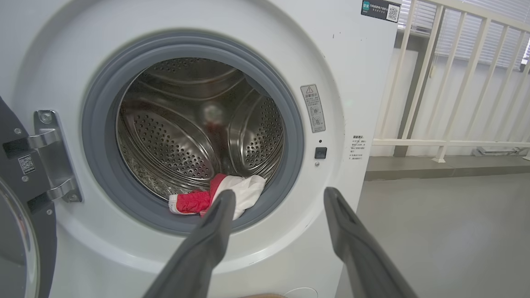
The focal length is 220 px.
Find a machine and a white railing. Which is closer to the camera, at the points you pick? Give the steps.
Machine: pixel (165, 91), depth ≈ 62.9 cm
White railing: pixel (508, 125), depth ≈ 190.4 cm
Compare the depths: 62.9 < 190.4
Closer to the camera: machine
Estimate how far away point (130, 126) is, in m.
0.65
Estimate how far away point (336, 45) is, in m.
0.33
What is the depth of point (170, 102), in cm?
65.0
